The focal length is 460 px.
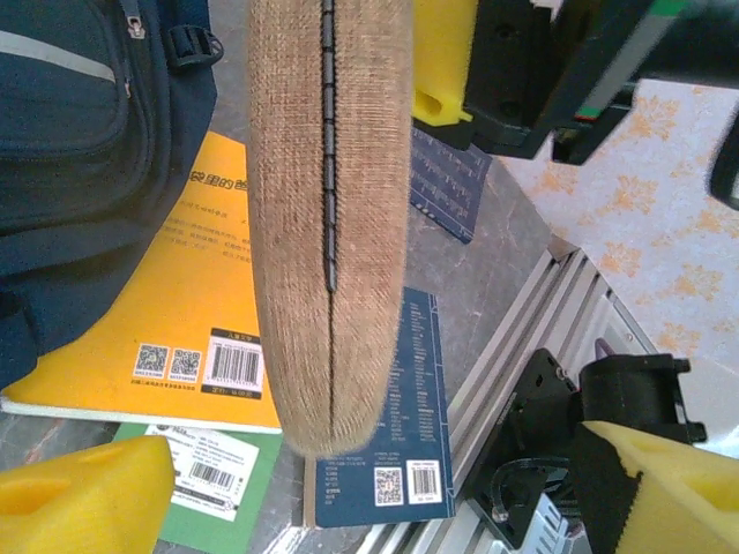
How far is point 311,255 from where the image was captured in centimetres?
8.3

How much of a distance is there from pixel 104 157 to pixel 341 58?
20.2 centimetres

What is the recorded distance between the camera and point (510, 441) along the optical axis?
0.41 meters

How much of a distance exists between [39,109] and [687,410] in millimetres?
416

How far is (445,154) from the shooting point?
0.51 m

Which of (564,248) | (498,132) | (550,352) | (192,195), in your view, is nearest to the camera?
(498,132)

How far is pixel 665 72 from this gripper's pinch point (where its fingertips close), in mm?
111

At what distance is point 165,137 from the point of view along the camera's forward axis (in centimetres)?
26.4

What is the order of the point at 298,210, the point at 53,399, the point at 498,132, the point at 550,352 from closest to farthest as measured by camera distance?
the point at 298,210 < the point at 498,132 < the point at 53,399 < the point at 550,352

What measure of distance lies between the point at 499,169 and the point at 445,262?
206 mm

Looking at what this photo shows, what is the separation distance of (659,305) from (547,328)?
0.701ft

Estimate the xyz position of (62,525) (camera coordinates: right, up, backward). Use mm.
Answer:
(-41, -34, -61)

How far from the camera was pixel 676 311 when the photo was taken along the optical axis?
1.983 ft

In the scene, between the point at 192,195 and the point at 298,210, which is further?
the point at 192,195

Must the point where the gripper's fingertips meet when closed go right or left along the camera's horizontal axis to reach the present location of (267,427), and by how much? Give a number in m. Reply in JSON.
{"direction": "left", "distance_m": 0.056}

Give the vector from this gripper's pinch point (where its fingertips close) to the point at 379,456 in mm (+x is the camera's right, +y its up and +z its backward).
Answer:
(10, -93, -230)

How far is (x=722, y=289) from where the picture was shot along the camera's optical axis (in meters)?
0.56

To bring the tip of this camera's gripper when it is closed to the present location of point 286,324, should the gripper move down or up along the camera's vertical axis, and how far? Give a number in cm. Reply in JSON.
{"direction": "up", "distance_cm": 2.6}

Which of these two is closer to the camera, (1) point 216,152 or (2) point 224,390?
(2) point 224,390

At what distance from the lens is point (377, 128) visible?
0.262 ft

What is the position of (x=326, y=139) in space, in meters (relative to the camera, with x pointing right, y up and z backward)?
(-0.007, 0.025, -0.080)

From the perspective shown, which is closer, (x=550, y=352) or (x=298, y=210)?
(x=298, y=210)

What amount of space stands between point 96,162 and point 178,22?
0.520ft

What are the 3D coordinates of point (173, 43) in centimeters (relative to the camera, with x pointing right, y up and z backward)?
(-13.0, 16.1, -30.7)

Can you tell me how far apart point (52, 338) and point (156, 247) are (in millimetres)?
79

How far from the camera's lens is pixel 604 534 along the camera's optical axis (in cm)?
8.3

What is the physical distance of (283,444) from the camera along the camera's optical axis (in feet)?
0.98
